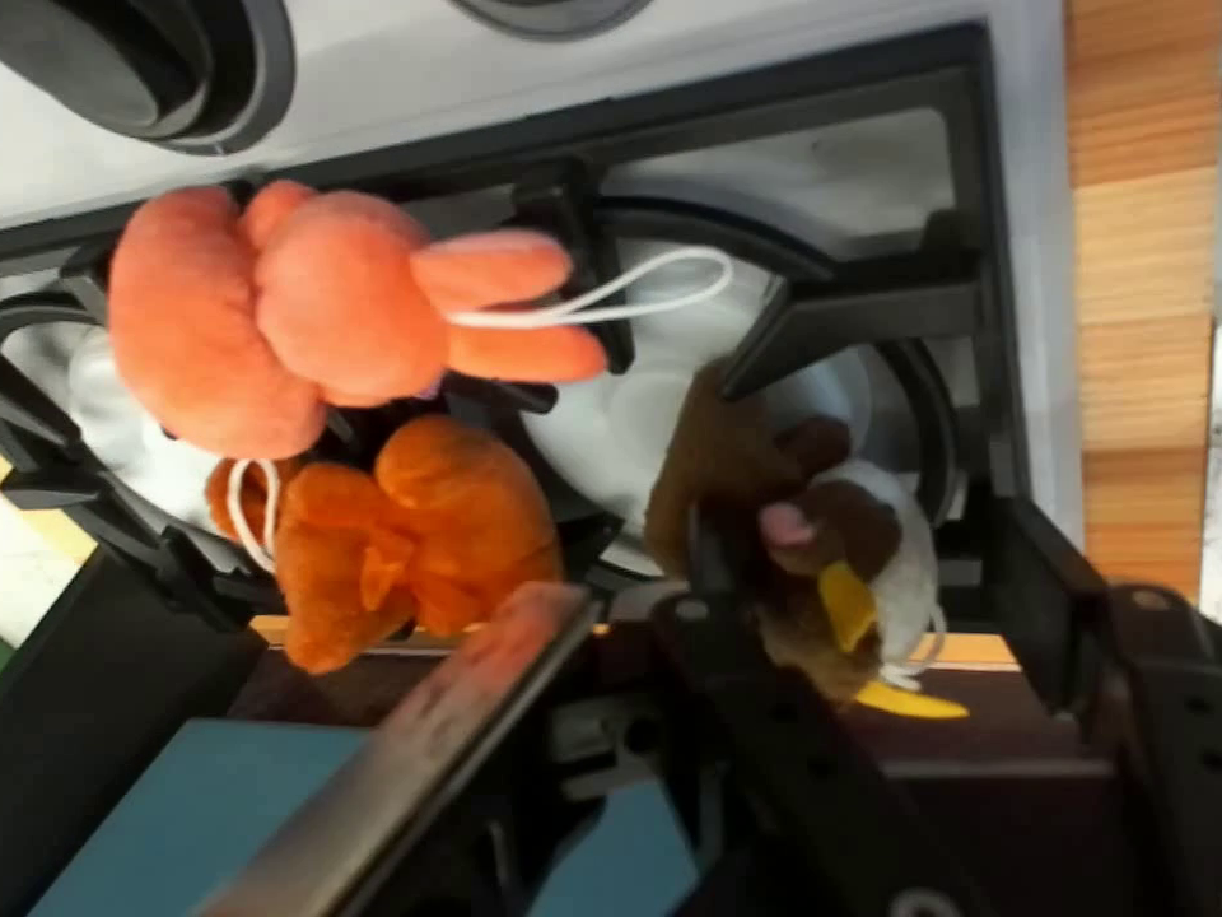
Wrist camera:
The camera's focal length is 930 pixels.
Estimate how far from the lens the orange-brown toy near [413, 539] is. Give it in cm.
around 18.8 centimeters

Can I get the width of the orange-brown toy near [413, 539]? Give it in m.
around 0.056 meters

